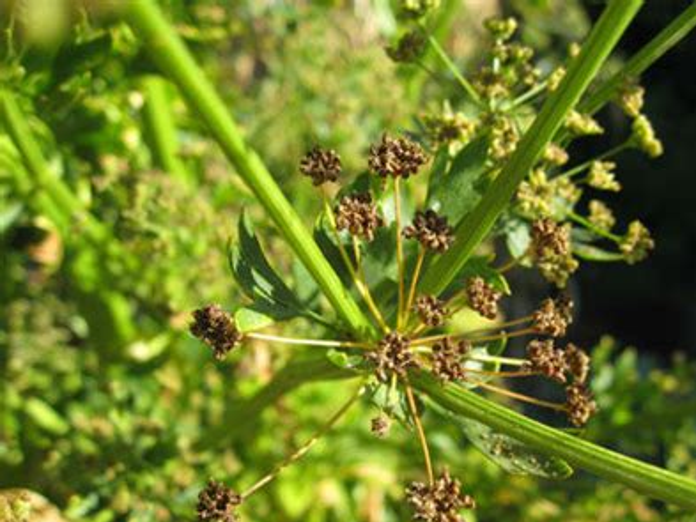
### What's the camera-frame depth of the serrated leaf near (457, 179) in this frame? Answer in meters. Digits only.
0.304

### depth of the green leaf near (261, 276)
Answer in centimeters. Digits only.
29.3

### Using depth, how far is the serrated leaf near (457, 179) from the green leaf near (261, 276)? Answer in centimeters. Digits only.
4.3

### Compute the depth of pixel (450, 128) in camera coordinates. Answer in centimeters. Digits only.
32.3

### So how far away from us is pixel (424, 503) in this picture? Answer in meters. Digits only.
0.278

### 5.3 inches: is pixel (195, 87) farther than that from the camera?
yes

